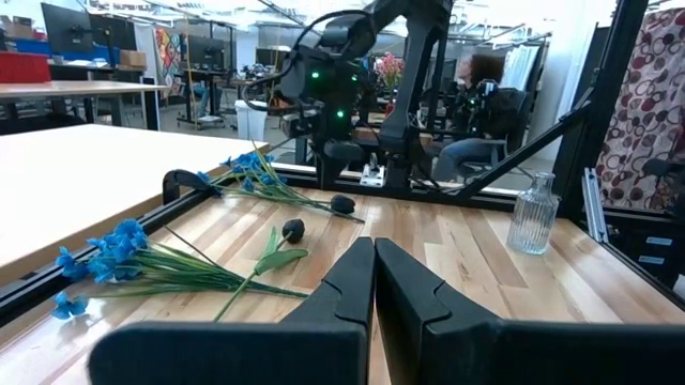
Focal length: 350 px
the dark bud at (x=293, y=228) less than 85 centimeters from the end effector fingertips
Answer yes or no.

Yes.

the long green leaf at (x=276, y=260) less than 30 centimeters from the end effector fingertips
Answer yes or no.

No.

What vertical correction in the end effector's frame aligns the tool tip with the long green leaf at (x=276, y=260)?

Down by 17.9 centimeters.

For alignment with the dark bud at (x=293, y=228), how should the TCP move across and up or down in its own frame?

Left by 8.9 centimeters, then down by 17.0 centimeters.

